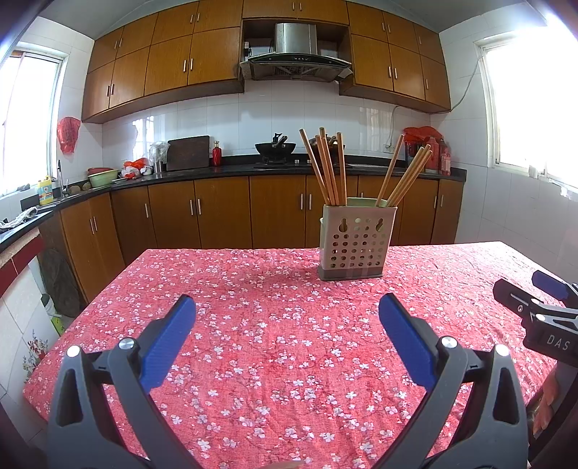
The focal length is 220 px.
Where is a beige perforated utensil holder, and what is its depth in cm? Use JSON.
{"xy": [356, 232], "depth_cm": 36.8}
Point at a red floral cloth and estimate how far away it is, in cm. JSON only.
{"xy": [288, 365], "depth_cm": 22.4}
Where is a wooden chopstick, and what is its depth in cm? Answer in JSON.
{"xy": [318, 176], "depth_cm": 32.9}
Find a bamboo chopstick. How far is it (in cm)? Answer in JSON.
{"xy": [322, 157], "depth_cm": 29.3}
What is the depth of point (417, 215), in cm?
161.4
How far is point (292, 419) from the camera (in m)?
0.16
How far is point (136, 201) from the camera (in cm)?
134.8
